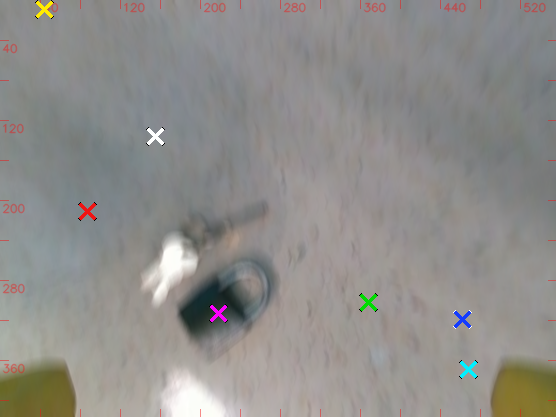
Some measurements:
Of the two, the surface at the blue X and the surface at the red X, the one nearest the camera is the surface at the blue X.
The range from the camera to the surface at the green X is 206 millimetres.
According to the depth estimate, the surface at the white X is 249 millimetres from the camera.
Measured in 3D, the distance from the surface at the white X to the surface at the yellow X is 128 millimetres.
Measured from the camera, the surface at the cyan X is 191 millimetres away.
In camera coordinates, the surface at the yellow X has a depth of 283 millimetres.
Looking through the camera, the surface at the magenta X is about 212 millimetres away.
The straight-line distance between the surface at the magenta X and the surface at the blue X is 119 millimetres.
